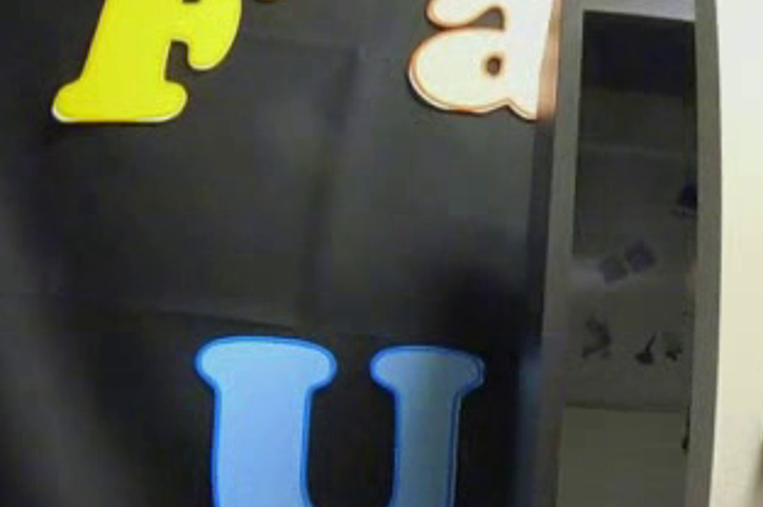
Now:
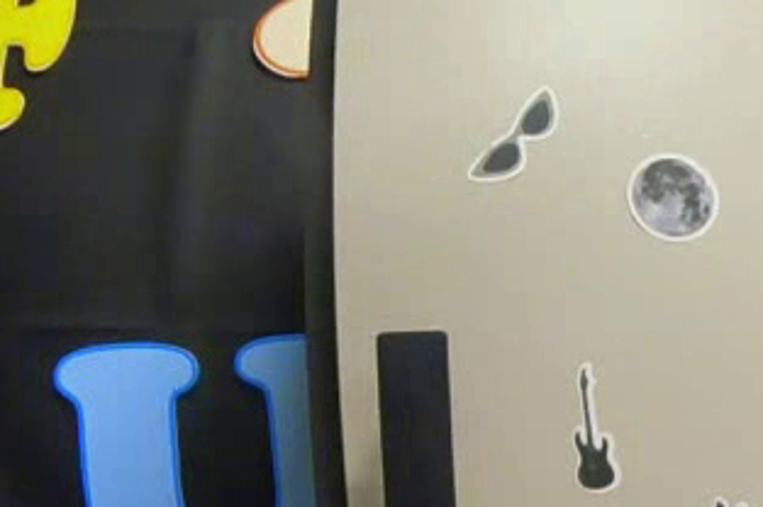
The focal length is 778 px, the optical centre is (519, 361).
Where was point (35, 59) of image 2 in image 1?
[198, 57]
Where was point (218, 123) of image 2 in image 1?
[372, 142]
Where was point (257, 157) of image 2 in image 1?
[408, 179]
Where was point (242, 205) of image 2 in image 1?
[392, 223]
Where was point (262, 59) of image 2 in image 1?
[417, 88]
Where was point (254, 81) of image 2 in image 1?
[409, 108]
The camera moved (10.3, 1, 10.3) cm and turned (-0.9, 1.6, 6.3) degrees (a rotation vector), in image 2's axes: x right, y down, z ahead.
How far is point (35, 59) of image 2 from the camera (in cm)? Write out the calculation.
In image 1: (198, 57)
Lens distortion: too large to triangulate
Depth ~ 74.3 cm
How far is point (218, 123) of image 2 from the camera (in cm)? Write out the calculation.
In image 1: (372, 142)
Lens distortion: too large to triangulate
Depth ~ 79.5 cm
